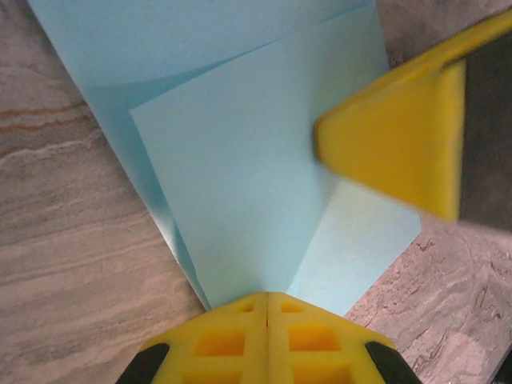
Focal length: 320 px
The sheet near (x=240, y=160) lies roughly two inches from the fingertips.
